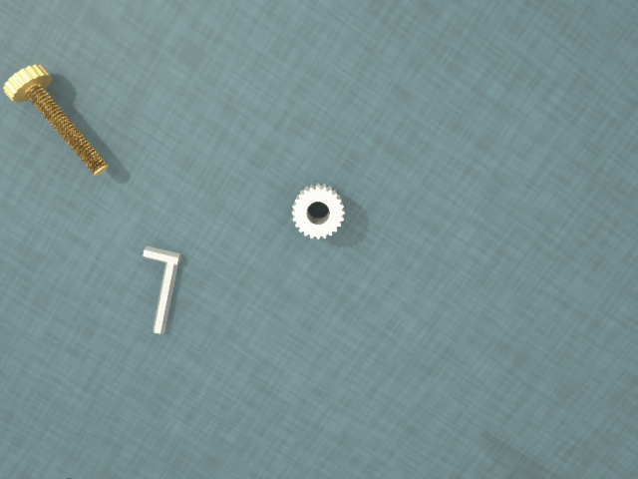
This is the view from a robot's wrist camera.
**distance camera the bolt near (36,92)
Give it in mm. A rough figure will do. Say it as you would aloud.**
Two hundred eighty-six millimetres

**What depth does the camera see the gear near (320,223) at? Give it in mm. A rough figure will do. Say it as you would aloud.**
Two hundred ninety-seven millimetres

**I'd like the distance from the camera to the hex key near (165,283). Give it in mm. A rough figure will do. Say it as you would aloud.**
Three hundred sixteen millimetres

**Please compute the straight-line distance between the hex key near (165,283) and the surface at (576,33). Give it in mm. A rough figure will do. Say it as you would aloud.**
Two hundred sixty-nine millimetres

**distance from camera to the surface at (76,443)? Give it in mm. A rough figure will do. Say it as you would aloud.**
Three hundred forty-four millimetres

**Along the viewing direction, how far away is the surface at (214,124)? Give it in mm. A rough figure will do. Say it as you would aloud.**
Three hundred four millimetres

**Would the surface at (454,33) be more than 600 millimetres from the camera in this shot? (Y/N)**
N

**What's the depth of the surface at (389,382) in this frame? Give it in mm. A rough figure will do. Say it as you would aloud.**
Three hundred thirty-five millimetres

